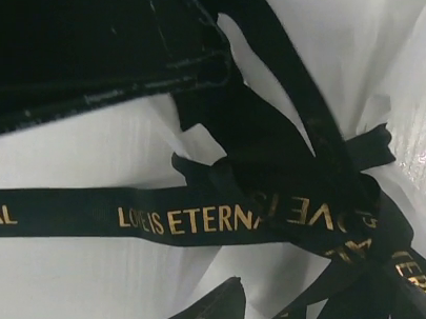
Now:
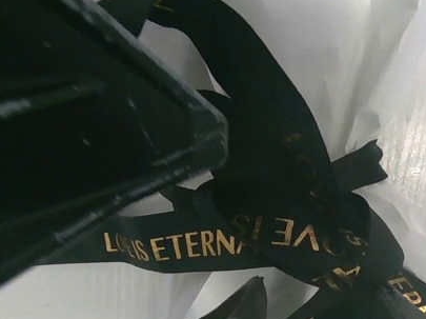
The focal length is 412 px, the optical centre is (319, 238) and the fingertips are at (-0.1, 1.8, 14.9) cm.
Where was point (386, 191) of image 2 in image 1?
[394, 174]
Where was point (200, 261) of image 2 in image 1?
[215, 235]
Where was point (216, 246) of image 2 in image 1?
[233, 221]
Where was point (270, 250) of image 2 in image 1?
[286, 226]
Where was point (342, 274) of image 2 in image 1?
[354, 247]
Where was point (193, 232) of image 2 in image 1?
[210, 206]
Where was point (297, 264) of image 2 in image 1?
[312, 241]
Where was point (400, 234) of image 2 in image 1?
[406, 216]
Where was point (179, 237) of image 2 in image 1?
[196, 211]
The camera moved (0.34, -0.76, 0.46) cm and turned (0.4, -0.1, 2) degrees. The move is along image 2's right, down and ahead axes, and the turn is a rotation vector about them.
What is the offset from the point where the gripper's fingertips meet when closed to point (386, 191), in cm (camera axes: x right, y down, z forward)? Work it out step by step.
In image 1: (394, 174)
Lens distortion: small
With the camera's turn undone = (394, 174) rotated by (-0.4, 0.1, -2) degrees = (392, 174)
Disparity in y = 174 - 191 = -17 px
Pixels from centre = 174 - 238 = -64 px
Depth = (focal length * move down - pixels from centre * move ahead) / disparity = (412 * (-0.76) - (-64) * 0.46) / (-17) = (-313.12 - (-29.44)) / (-17) = -283.68 / (-17) = 16.7 cm
Right of the camera = (x - centre x) * depth / focal length = (386 - 319) * 16.7 / 412 = 2.7 cm
Down from the camera = (y - centre y) * depth / focal length = (191 - 238) * 16.7 / 412 = -1.9 cm
Offset = (right, down, depth) - fingertips = (2.7, -1.9, 16.7) - (-0.1, 1.8, 14.9) = (2.8, -3.7, 1.8) cm
Between the fingers? no
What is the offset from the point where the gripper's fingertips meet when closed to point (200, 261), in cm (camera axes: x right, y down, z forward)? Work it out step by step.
In image 1: (215, 235)
Lens distortion: small
With the camera's turn undone = (215, 235) rotated by (-0.4, 0.1, -2) degrees = (216, 241)
Disparity in y = 241 - 261 = -20 px
Pixels from centre = 241 - 238 = 3 px
Depth = (focal length * move down - pixels from centre * move ahead) / disparity = (412 * (-0.76) - 3 * 0.46) / (-20) = (-313.12 - 1.38) / (-20) = -314.5 / (-20) = 15.7 cm
Right of the camera = (x - centre x) * depth / focal length = (200 - 319) * 15.7 / 412 = -4.5 cm
Down from the camera = (y - centre y) * depth / focal length = (261 - 238) * 15.7 / 412 = 0.9 cm
Offset = (right, down, depth) - fingertips = (-4.5, 0.9, 15.7) - (-0.1, 1.8, 14.9) = (-4.4, -0.9, 0.8) cm
Between the fingers? maybe
